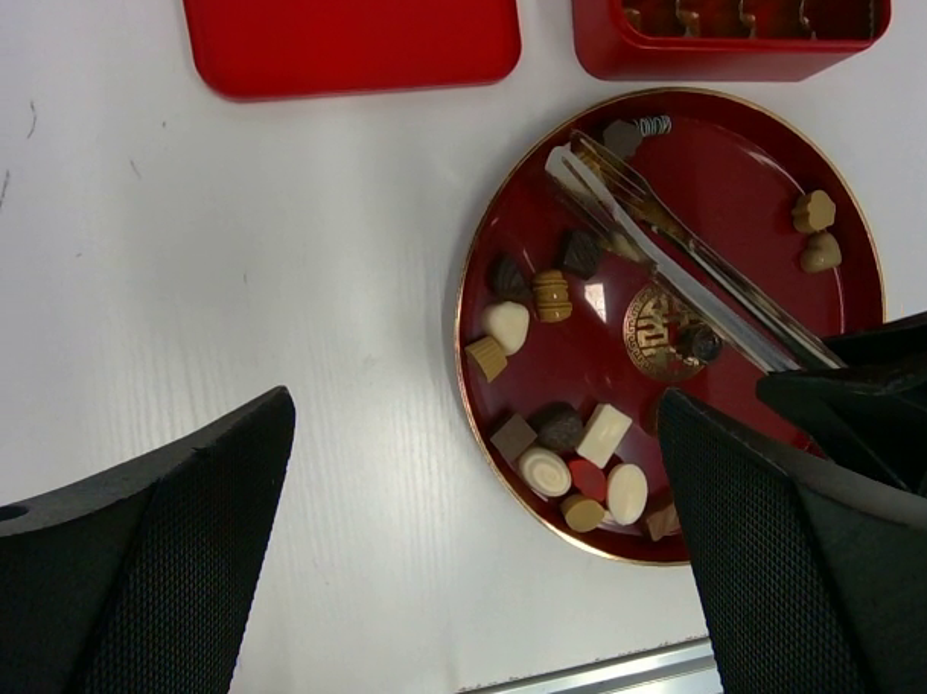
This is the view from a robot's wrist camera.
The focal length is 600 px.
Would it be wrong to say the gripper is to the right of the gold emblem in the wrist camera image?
yes

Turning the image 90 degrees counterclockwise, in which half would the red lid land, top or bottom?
bottom

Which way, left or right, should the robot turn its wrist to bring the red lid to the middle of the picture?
left

